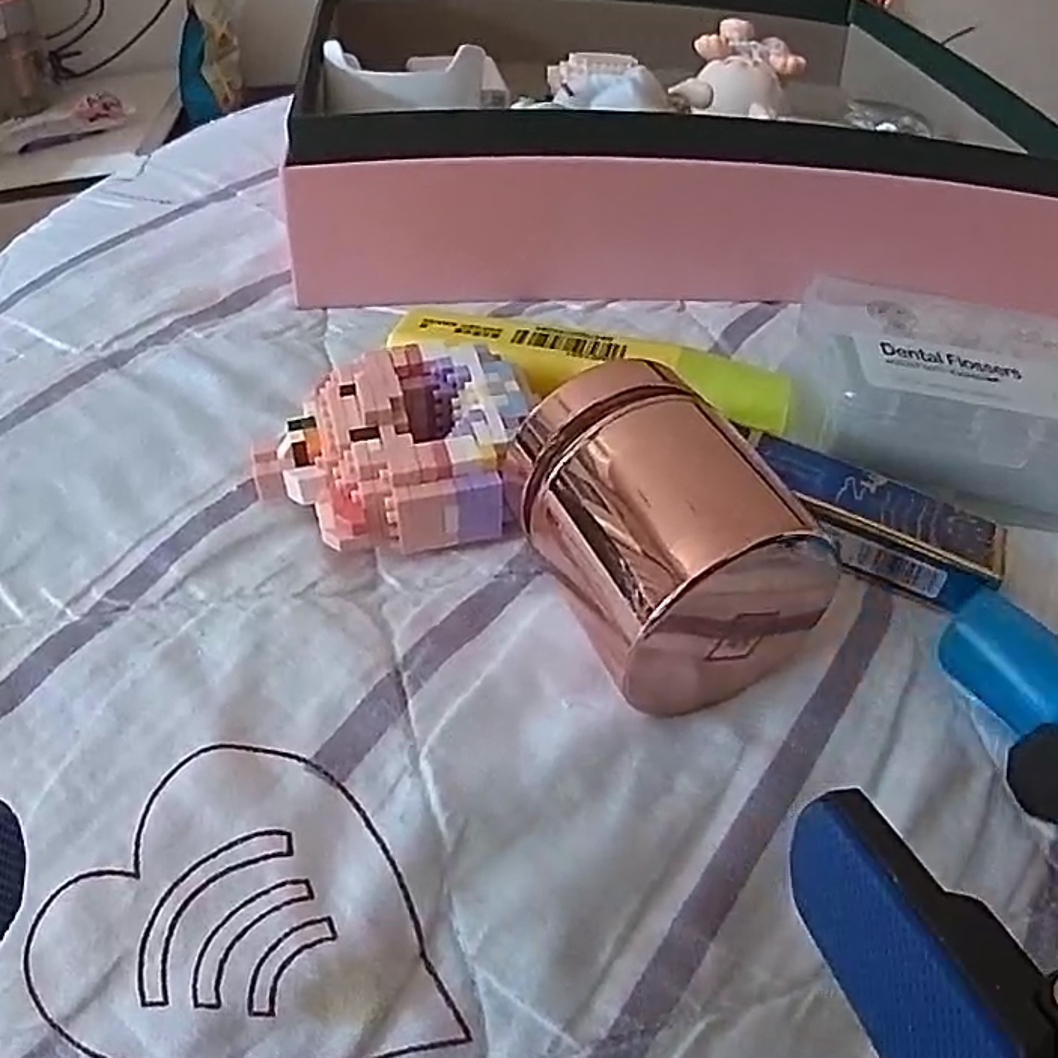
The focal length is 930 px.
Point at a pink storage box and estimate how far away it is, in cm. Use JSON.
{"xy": [408, 208], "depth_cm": 24.9}
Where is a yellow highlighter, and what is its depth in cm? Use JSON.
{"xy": [542, 351], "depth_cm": 22.6}
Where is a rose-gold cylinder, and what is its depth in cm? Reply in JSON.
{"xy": [693, 568], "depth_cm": 14.4}
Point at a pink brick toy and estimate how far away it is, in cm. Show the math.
Pixel: (392, 453)
Opposite edges: (278, 442), (503, 452)
Size in pixels = sqrt((503 - 278)^2 + (452 - 442)^2) = 225 px
True size: about 4.9 cm
Distance from the camera = focal length * true size / size in pixels = 930 * 4.9 / 225 = 20.3 cm
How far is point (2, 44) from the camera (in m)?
1.143
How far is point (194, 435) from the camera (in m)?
0.223
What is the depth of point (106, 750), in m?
0.159
